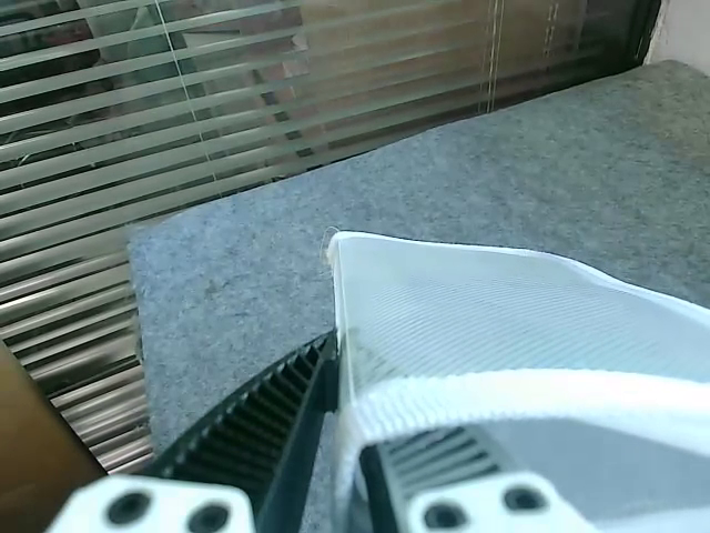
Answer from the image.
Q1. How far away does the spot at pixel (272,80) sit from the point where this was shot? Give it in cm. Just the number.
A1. 58.8

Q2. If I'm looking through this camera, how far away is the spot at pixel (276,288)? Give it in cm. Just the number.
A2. 42.7

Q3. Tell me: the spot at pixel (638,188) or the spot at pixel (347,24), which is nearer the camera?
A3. spot at pixel (638,188)

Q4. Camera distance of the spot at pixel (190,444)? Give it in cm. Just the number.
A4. 8.9

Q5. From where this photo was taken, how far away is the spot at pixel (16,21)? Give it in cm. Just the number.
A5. 46.7

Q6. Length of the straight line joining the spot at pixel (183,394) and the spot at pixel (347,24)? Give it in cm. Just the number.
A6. 45.3

